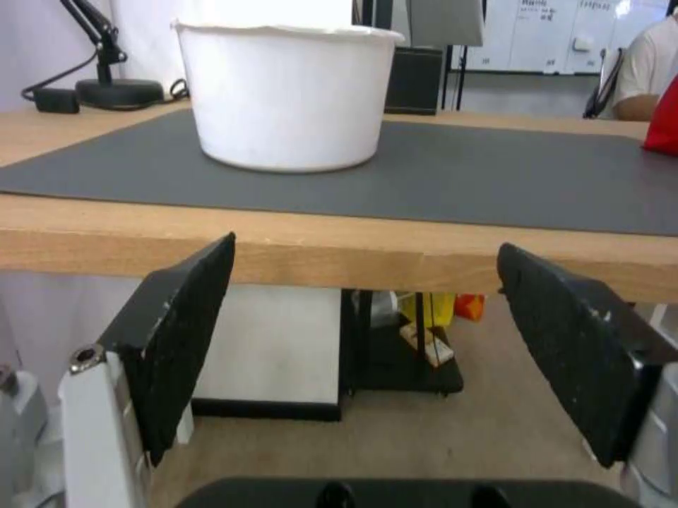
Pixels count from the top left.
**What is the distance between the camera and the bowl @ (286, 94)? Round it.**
0.29 m.

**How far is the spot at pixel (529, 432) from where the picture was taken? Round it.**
1.16 m.

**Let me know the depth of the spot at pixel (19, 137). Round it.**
0.40 m.

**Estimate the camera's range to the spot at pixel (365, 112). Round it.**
0.33 m.

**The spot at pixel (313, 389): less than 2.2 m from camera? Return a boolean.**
True

